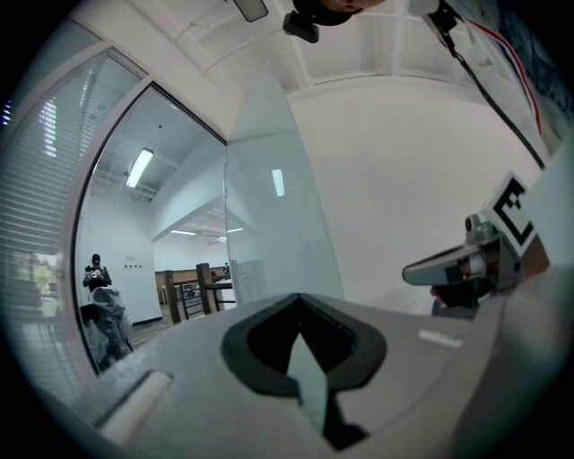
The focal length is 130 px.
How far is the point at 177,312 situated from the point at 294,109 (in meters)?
3.64

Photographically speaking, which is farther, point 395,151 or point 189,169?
point 189,169

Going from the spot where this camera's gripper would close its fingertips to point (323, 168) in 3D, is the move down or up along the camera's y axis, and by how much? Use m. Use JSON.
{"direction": "up", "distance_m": 0.540}

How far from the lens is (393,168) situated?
2.806 feet

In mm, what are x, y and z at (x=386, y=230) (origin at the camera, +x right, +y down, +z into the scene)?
(657, 30, 812)

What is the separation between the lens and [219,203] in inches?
68.67

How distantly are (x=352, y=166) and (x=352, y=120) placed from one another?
0.57 metres

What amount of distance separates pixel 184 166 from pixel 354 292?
10.681ft

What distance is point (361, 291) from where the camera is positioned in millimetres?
794

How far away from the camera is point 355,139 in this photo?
3.290 feet

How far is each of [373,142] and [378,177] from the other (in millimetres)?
357

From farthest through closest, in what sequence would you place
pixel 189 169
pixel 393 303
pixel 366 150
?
pixel 189 169 > pixel 366 150 > pixel 393 303

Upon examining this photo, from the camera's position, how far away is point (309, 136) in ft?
3.83

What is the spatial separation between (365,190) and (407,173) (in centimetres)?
39.4

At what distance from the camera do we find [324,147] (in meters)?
1.09

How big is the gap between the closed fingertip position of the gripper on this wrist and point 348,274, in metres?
0.88

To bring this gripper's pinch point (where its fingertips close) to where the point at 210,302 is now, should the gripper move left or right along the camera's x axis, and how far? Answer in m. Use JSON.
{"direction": "left", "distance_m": 1.015}

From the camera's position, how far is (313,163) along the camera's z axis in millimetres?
1093

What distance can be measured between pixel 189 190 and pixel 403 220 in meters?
2.77

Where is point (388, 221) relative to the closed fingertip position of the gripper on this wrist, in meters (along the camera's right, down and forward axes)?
(0.675, -0.085, 0.705)

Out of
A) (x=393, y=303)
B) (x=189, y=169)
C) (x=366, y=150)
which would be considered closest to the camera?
(x=393, y=303)

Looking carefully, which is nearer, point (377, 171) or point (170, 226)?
point (377, 171)

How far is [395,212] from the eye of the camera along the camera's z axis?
80.7 cm

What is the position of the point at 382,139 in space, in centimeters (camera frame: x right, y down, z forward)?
(80.3, -76.2, 91.8)

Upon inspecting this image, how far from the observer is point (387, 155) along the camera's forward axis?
887mm

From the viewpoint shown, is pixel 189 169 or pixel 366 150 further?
pixel 189 169

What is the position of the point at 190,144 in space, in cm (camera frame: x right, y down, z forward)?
(-187.5, -153.9, 195.8)
